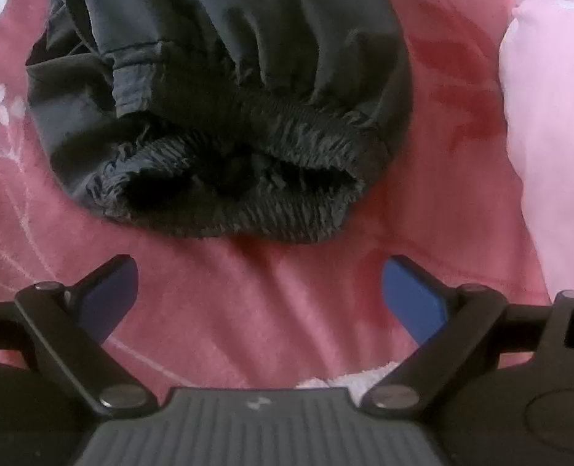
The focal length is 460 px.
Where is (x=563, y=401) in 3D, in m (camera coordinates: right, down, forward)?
(0.042, 0.026, 0.057)

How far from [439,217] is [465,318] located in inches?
7.24

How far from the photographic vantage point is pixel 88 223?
236mm

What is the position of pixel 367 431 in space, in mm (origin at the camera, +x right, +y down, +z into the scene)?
(11, 26, 56)

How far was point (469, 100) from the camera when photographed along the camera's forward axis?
286 mm

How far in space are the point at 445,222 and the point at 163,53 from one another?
183 millimetres

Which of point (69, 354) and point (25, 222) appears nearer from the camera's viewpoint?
point (69, 354)

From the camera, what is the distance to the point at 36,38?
263 millimetres

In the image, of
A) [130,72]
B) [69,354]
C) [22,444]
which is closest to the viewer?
[22,444]

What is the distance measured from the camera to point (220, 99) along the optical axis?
0.223m

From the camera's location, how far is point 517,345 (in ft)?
0.293

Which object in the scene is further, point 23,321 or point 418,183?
point 418,183

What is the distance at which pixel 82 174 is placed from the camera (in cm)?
23.1

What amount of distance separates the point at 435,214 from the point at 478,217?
0.098 ft

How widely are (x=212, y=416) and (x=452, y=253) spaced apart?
8.82 inches

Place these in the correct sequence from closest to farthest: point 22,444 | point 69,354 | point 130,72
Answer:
1. point 22,444
2. point 69,354
3. point 130,72

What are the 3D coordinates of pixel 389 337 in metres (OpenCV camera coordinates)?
(0.054, 0.056, 0.235)

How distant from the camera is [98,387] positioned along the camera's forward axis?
6.3 cm

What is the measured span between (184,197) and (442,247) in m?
0.147

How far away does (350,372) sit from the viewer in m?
0.228

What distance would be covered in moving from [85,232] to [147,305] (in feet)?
0.177

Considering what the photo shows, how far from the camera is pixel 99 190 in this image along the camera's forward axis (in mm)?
222
